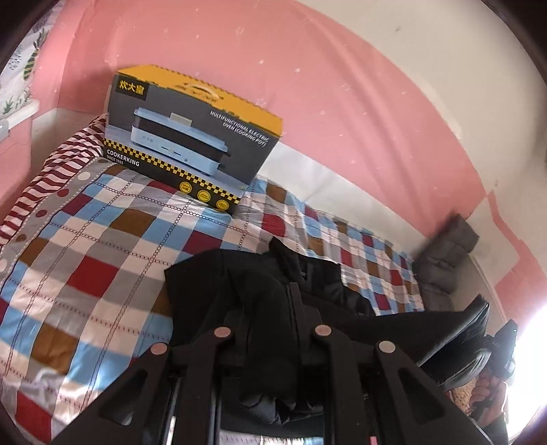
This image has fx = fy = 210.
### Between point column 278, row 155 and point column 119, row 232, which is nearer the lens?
point column 119, row 232

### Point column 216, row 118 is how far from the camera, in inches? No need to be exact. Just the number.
14

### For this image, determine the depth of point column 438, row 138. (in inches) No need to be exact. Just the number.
22

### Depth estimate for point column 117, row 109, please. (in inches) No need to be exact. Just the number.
13

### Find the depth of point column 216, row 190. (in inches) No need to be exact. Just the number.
20

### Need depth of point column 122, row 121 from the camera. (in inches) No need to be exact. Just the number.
14

